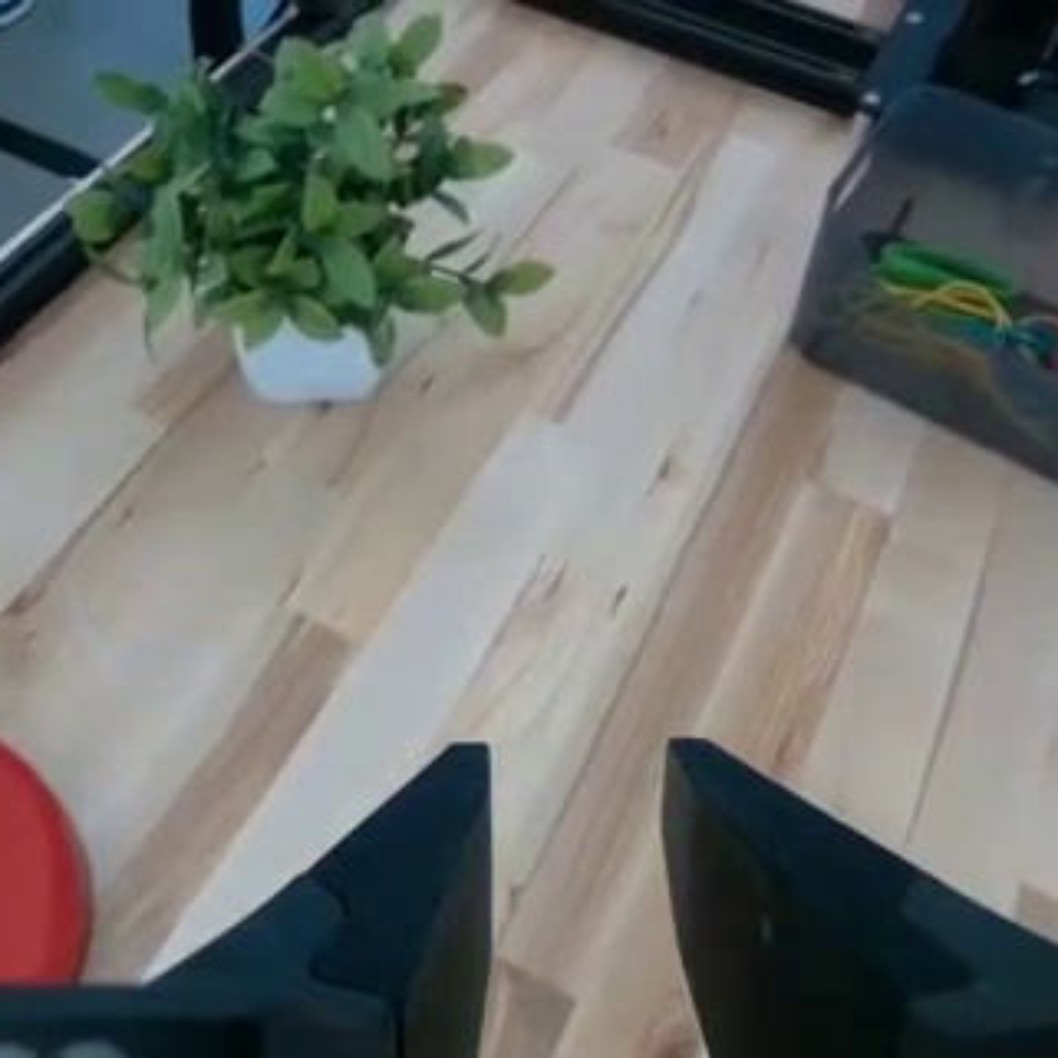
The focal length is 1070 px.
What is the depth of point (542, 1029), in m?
0.35
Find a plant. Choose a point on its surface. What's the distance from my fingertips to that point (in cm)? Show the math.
Where the fingertips would meet: pixel (589, 791), depth ≈ 11.0 cm
Plant: pixel (268, 196), depth ≈ 37.6 cm
Ahead = object depth − fingertip depth = 37.6 − 11.0 = 26.6 cm
Right of the fingertips ≈ -8.9 cm
Down from the fingertips ≈ -16.3 cm
Straight-line distance = √(ahead² + right² + down²) = √(26.6² + (-8.9)² + (-16.3)²) = 32.4 cm
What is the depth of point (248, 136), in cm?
38.8
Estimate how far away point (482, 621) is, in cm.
44.0
